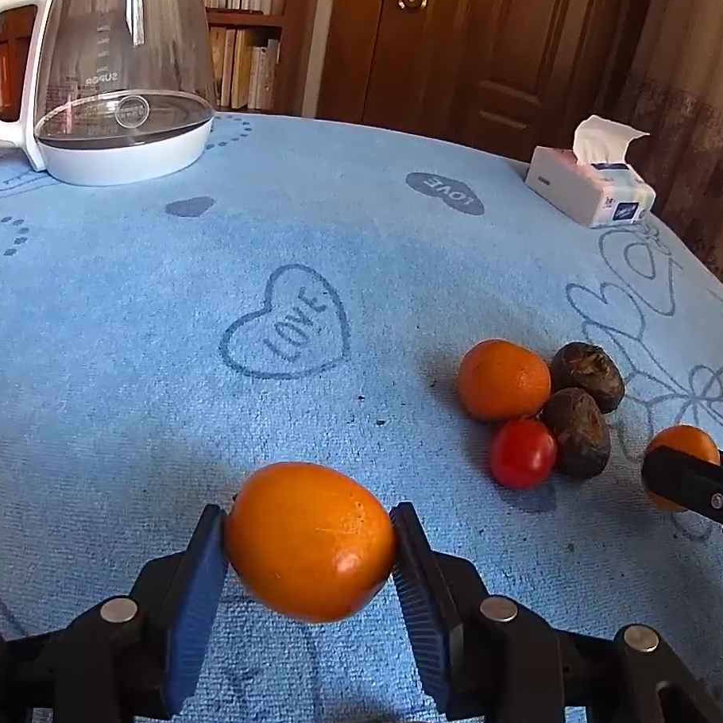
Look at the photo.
To keep the red tomato at (x=522, y=454) from colliding with the large orange at (x=306, y=535), which sideways direction in the image should it not be moved, left or right?
Left.
If the lens is focused on the large orange at (x=306, y=535), should I tell the photographer to turn the focus farther or nearer to sharpen the red tomato at (x=522, y=454)?
Farther.
If I poke the tissue box at (x=597, y=195) on its right side, will it slide toward the centre of the photo?
Yes.
Which way, left or right in the camera's view, would the red tomato at (x=522, y=454) move if kicked on the side turned away from the large orange at (x=306, y=535)?
Left.
The tissue box at (x=597, y=195) sits toward which compass direction, east or west, if this photo was taken with the camera level and looking south?
West.
